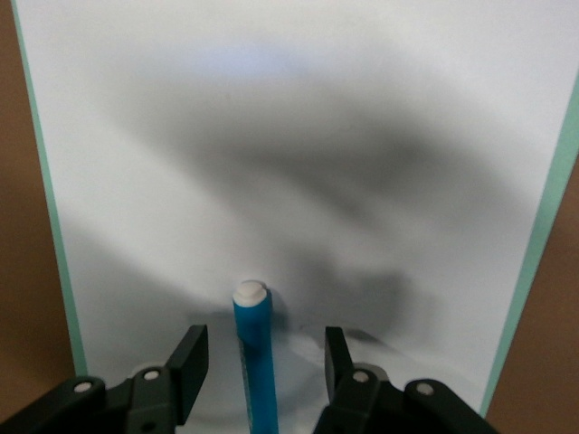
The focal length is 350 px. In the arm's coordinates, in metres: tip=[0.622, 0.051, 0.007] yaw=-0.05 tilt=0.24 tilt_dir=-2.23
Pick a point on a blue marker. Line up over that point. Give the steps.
Blue marker: at (251, 298)
Going straight down, the gripper lands at: (268, 345)
Error right in the picture: about -0.006 m
Error up in the picture: about 0.026 m
Picture right, in the arm's axes = (cos(yaw), sin(yaw)) = (cos(-0.05), sin(-0.05)) = (0.999, -0.050)
Picture up, in the arm's axes = (-sin(yaw), cos(yaw)) = (0.050, 0.999)
Move = error right * picture right + error up * picture up = -0.006 * (0.999, -0.050) + 0.026 * (0.050, 0.999) = (-0.005, 0.026) m
Target = tip + move = (0.622, 0.051) + (-0.005, 0.026) = (0.617, 0.077) m
Distance to move = sqrt((-0.005)^2 + 0.026^2) = 0.026 m
Lined up before the move (within 0.02 m)? 0.026 >= 0.02, so no
